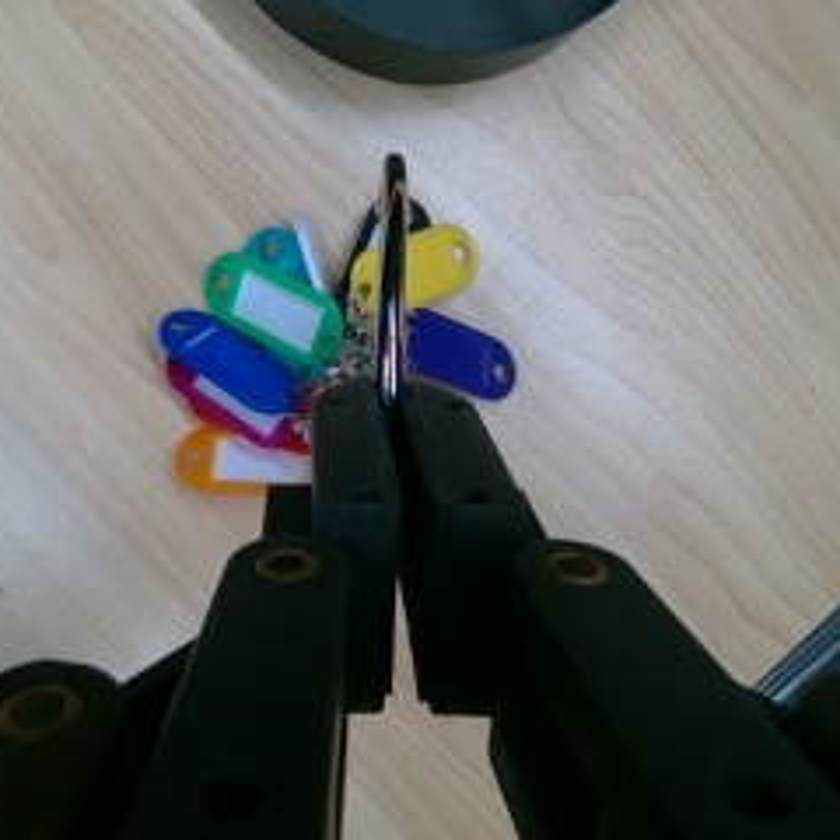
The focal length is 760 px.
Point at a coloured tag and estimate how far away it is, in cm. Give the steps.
Location: (281, 313)
Opposite edges: (215, 266), (335, 351)
Size in pixels = sqrt((335 - 215)^2 + (351 - 266)^2) = 147 px
True size: about 4.3 cm
Distance from the camera = focal length * true size / size in pixels = 760 * 4.3 / 147 = 22.2 cm
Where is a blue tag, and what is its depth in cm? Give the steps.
Location: (204, 341)
Opposite edges: (165, 315), (295, 405)
Size in pixels = sqrt((295 - 165)^2 + (405 - 315)^2) = 158 px
True size: about 4.7 cm
Distance from the camera = focal length * true size / size in pixels = 760 * 4.7 / 158 = 22.6 cm
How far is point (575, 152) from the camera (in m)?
0.252
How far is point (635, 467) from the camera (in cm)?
27.0
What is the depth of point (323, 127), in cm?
23.7
